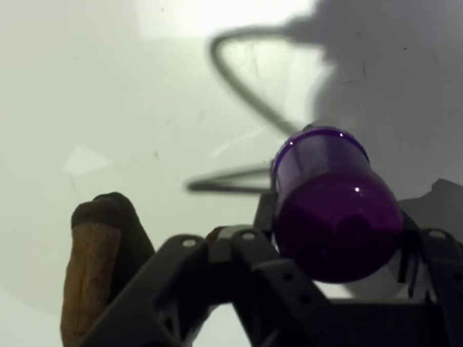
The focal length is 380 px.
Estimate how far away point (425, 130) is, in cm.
19.9
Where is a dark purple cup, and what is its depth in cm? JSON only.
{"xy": [337, 224], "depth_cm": 13.2}
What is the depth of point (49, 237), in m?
0.270
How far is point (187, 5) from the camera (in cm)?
19.7
